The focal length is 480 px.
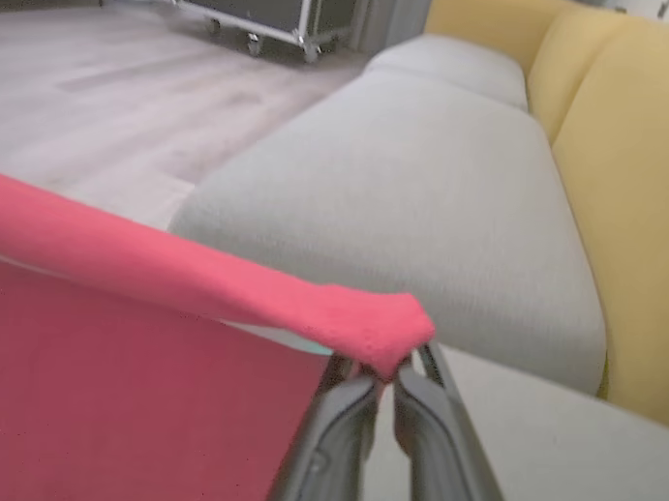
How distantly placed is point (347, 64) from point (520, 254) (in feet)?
8.441

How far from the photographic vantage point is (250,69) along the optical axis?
7.725 ft

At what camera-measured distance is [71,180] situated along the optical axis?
119.8cm

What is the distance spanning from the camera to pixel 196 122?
1655 mm

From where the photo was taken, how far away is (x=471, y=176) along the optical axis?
0.759m

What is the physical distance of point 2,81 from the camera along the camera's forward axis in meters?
1.610

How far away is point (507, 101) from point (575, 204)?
700 millimetres

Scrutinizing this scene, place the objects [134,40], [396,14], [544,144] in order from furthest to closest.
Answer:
[396,14]
[134,40]
[544,144]

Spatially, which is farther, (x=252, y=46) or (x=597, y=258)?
(x=252, y=46)

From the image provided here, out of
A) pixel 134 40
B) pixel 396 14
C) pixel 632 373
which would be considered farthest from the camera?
pixel 396 14

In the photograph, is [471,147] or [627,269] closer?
[627,269]

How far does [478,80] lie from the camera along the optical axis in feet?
5.286

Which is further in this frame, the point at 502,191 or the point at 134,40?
the point at 134,40

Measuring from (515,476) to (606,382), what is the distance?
1.087 ft

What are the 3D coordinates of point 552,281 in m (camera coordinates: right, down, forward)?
(0.273, 0.039, 0.575)

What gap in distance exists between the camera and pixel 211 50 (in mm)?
2464

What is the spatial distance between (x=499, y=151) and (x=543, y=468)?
732 mm

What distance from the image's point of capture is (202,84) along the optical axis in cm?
199.6

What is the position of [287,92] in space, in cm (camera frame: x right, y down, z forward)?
(-20.3, -69.2, 216.9)

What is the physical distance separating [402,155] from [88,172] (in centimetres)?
86.0

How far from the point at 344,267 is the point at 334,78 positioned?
2.227 m

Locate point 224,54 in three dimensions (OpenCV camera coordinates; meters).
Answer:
(-0.533, -0.957, 2.454)

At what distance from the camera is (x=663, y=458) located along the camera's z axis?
35.1 cm
